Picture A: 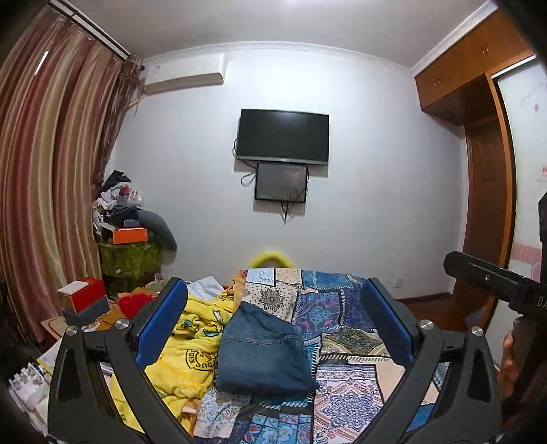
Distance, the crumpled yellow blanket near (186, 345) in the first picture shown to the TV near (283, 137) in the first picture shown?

1.49 m

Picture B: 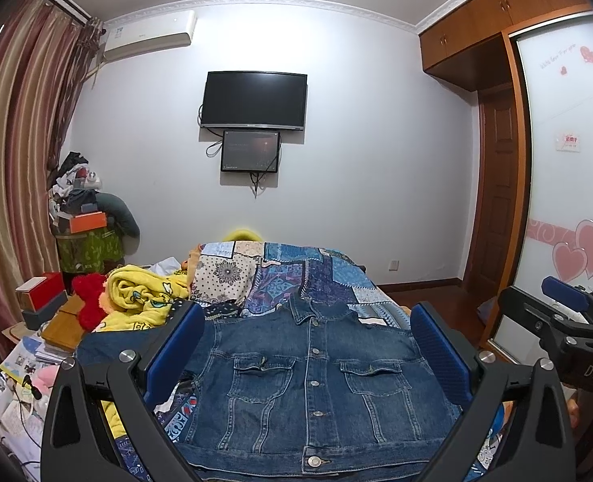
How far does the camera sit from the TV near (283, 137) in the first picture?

1.54 m

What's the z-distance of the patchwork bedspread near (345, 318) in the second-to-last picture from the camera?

0.69 m

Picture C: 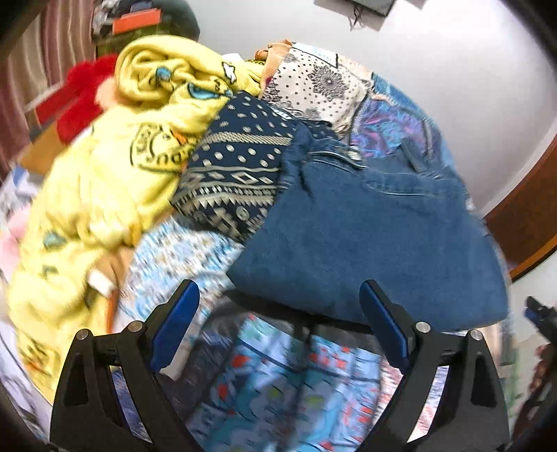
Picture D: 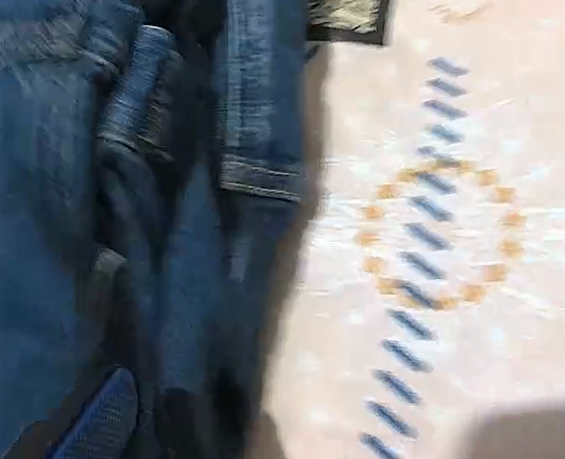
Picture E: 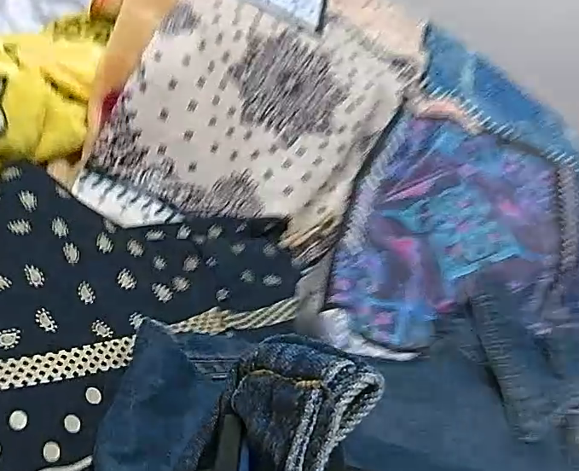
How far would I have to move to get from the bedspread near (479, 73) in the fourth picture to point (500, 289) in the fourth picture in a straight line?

0.08 m

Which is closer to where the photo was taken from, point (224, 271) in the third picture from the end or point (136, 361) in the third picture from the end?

Point (136, 361) in the third picture from the end

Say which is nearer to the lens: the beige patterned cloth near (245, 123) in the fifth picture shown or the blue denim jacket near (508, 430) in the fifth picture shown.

The blue denim jacket

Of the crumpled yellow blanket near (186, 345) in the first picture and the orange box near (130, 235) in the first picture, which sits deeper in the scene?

The orange box

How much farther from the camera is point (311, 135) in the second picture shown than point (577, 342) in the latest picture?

1.35 m

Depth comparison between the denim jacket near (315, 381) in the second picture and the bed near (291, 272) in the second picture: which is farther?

The bed

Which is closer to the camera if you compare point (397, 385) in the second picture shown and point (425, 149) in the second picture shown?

Point (397, 385) in the second picture shown

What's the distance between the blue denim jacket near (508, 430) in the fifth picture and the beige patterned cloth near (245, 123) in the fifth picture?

0.28 m

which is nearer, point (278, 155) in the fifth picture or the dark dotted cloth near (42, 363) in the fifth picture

The dark dotted cloth near (42, 363) in the fifth picture

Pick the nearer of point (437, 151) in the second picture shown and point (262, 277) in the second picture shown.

Point (262, 277) in the second picture shown

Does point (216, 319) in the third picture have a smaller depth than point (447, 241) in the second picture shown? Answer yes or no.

Yes

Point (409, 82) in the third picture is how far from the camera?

0.94 m

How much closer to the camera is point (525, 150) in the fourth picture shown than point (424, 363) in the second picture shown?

0.30 m

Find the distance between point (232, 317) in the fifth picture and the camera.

0.29 m

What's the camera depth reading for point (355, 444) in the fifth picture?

0.22 m

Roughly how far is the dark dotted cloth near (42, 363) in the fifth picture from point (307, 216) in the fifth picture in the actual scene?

0.24 m

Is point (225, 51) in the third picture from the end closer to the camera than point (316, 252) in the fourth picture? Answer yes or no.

No

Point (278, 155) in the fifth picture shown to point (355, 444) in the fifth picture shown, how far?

0.24 m

